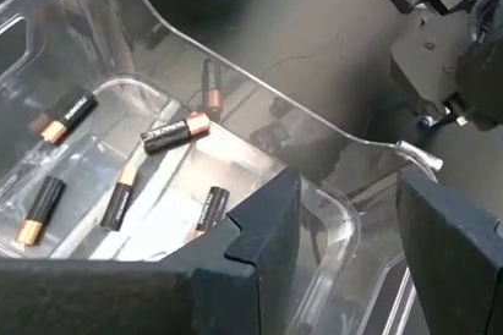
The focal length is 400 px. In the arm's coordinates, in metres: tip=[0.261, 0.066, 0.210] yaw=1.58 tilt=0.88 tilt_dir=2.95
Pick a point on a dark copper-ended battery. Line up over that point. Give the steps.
Dark copper-ended battery: at (212, 69)
Going straight down, the gripper lands at: (262, 280)
Error right in the image ≈ -0.048 m
Error up in the image ≈ 0.117 m
Image right, in the arm's axes = (cos(yaw), sin(yaw)) = (cos(1.58), sin(1.58)) = (-0.009, 1.000)
Image up, in the arm's axes = (-sin(yaw), cos(yaw)) = (-1.000, -0.009)
Move = error right · image right + error up · image up = -0.048 · (-0.009, 1.000) + 0.117 · (-1.000, -0.009) = (-0.117, -0.049) m
New position = tip + move = (0.261, 0.066) + (-0.117, -0.049) = (0.144, 0.017) m
Distance to move = √((-0.117)² + (-0.049)²) = 0.127 m
Lined up before the move (within 0.02 m)? 0.127 ≥ 0.02, so no
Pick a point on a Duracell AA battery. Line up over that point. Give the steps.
Duracell AA battery: at (54, 185)
Going straight down, the gripper lands at: (262, 280)
Error right in the image ≈ -0.142 m
Error up in the image ≈ 0.052 m
Image right, in the arm's axes = (cos(yaw), sin(yaw)) = (cos(1.58), sin(1.58)) = (-0.009, 1.000)
Image up, in the arm's axes = (-sin(yaw), cos(yaw)) = (-1.000, -0.009)
Move = error right · image right + error up · image up = -0.142 · (-0.009, 1.000) + 0.052 · (-1.000, -0.009) = (-0.051, -0.142) m
New position = tip + move = (0.261, 0.066) + (-0.051, -0.142) = (0.210, -0.076) m
Distance to move = √((-0.051)² + (-0.142)²) = 0.151 m
Lined up before the move (within 0.02 m)? 0.151 ≥ 0.02, so no
